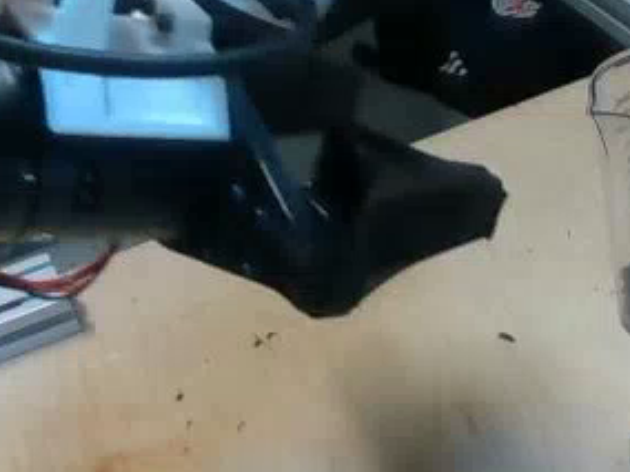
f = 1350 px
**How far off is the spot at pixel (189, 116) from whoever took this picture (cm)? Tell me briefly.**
That's 37.4 cm.

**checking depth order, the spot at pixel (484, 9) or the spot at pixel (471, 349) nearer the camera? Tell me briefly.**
The spot at pixel (471, 349) is in front.

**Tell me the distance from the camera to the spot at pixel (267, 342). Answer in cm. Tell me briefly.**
That's 59.1 cm.

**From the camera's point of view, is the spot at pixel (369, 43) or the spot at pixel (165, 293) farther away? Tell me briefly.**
The spot at pixel (369, 43) is the more distant one.

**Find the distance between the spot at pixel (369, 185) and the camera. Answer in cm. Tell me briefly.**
Looks like 37.2 cm.

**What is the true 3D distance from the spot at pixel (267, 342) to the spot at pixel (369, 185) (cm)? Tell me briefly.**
Roughly 23.0 cm.

